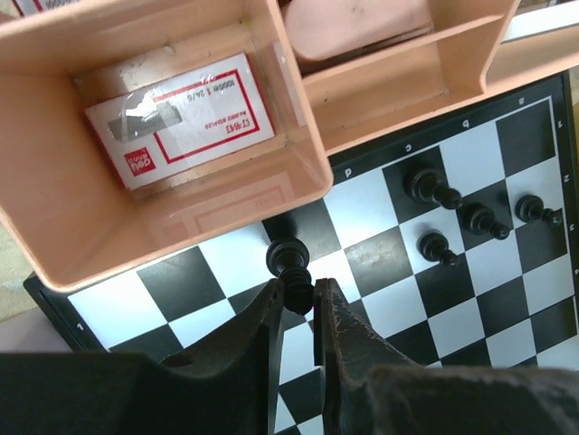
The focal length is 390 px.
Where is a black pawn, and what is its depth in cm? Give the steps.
Pixel: (532, 212)
Edge pixels: (515, 206), (558, 213)
Span in pixels = √((558 - 515)² + (213 - 206)²) = 44 px
Actual span ≈ 2.1 cm
Depth = focal length · actual span / span in pixels = 390 · 2.1 / 44 = 18.6 cm
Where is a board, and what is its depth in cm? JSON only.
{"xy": [491, 312], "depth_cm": 23.3}
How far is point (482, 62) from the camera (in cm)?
15.2
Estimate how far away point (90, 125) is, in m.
0.165
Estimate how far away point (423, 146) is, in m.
0.190
